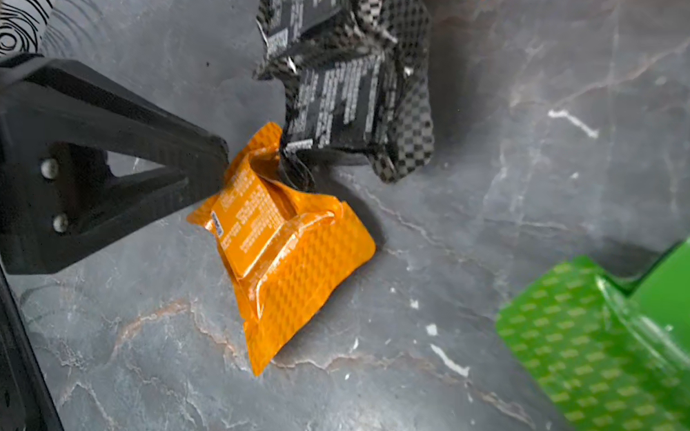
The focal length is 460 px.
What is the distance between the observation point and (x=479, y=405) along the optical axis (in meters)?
0.134

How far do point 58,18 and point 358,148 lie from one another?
0.478 metres

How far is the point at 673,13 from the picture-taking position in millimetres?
127

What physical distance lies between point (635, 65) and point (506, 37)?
0.129 ft

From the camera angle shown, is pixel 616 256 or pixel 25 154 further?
pixel 25 154

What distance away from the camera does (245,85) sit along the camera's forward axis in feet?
0.787

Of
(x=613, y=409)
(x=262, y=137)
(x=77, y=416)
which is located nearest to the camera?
(x=613, y=409)

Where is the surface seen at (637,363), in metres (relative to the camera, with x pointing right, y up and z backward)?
(0.066, -0.031, -0.108)

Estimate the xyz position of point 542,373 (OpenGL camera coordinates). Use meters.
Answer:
(0.047, -0.035, -0.114)

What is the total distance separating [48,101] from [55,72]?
36mm

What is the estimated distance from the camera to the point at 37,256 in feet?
0.561

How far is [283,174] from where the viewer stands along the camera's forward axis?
0.185 meters

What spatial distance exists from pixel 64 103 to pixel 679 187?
190 millimetres

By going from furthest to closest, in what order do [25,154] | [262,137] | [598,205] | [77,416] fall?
[77,416], [262,137], [25,154], [598,205]

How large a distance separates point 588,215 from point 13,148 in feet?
0.597

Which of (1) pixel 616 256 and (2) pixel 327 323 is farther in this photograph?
(2) pixel 327 323

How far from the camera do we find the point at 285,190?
7.15 inches

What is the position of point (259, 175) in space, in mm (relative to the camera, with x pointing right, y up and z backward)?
(-36, 15, -187)

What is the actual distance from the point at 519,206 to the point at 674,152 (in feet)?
0.126

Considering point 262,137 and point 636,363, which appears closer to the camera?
point 636,363

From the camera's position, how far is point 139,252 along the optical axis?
271 millimetres

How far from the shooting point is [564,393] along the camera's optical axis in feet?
0.363

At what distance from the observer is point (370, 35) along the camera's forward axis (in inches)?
6.78
